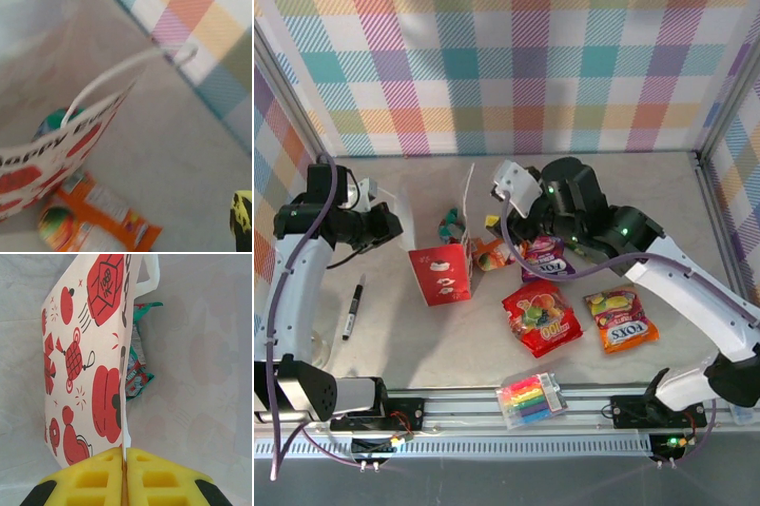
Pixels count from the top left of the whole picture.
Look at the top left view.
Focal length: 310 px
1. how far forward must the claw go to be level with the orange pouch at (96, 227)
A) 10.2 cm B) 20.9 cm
B
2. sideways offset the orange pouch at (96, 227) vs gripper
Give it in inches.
Left: 0.6 in.
